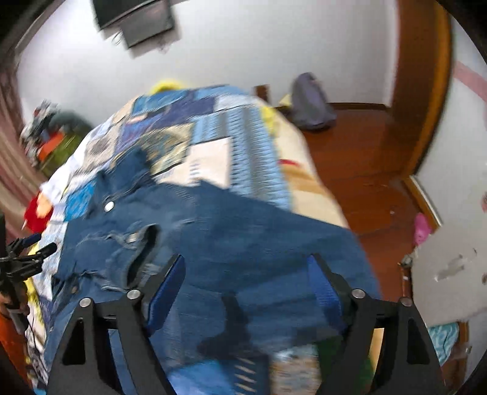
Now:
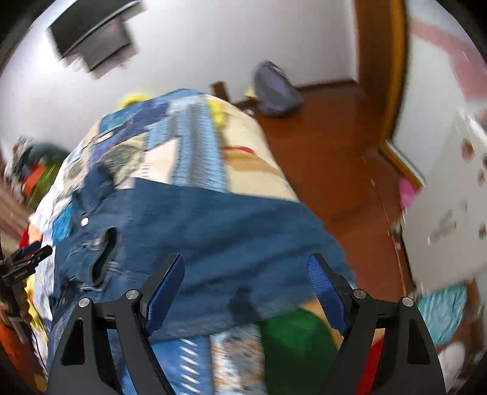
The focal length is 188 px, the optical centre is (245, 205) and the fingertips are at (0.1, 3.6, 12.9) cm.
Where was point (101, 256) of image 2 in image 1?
[138, 257]
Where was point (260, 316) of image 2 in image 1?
[316, 337]
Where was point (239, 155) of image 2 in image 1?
[294, 170]
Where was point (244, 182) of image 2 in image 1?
[308, 204]
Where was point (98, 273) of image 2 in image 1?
[133, 276]
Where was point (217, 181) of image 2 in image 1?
[281, 197]
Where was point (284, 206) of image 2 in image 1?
[341, 234]
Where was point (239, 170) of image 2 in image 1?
[299, 189]
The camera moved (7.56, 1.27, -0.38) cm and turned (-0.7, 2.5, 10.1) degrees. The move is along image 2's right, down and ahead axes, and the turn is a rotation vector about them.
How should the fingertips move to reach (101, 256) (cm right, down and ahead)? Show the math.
Same point in image 1: (138, 257)
Lens distortion: too large to triangulate
Depth ≈ 20.4 cm
Right of the camera ≈ -20.8 cm
Down from the camera ≈ 7.5 cm
From the fingertips = (right, down, depth) - fingertips = (-20.8, 7.5, 20.4) - (0.1, 3.6, 12.9) = (-20.9, 3.9, 7.5) cm
Is that point where the fingertips would close? no
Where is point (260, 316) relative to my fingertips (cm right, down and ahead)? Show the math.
Same point in image 1: (316, 337)
Lens distortion: too large to triangulate
Depth ≈ 15.1 cm
Right of the camera ≈ 1.4 cm
Down from the camera ≈ 10.4 cm
From the fingertips = (right, down, depth) - fingertips = (1.4, 10.4, 15.1) - (0.1, 3.6, 12.9) = (1.3, 6.8, 2.2) cm
Is that point where the fingertips would close? no
